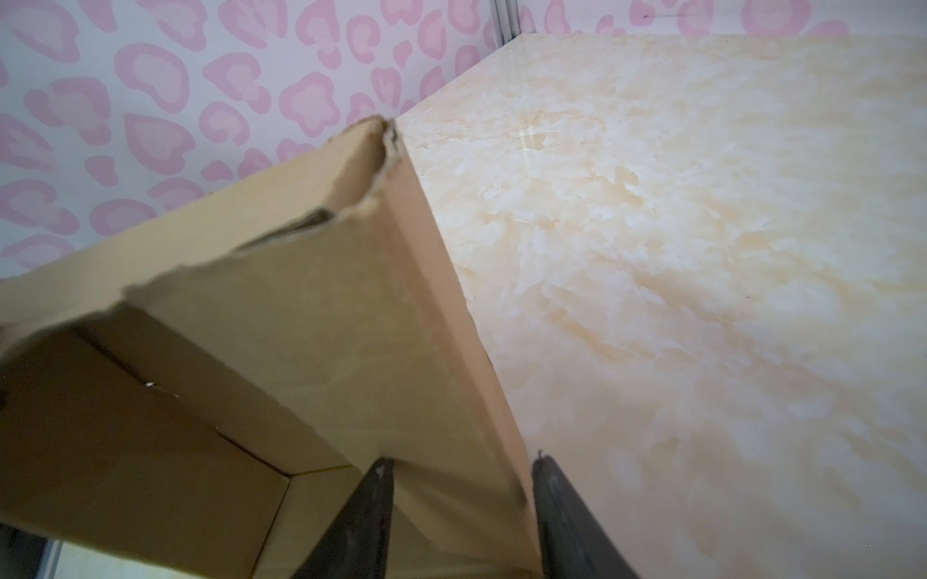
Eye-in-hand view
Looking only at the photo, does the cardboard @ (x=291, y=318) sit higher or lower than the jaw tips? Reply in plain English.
The cardboard @ (x=291, y=318) is higher in the photo.

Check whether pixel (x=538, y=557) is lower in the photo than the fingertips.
Yes.

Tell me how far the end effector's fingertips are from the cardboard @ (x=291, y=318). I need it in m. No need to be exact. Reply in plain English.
Straight-line range from the fingertips to the cardboard @ (x=291, y=318): 0.07 m.

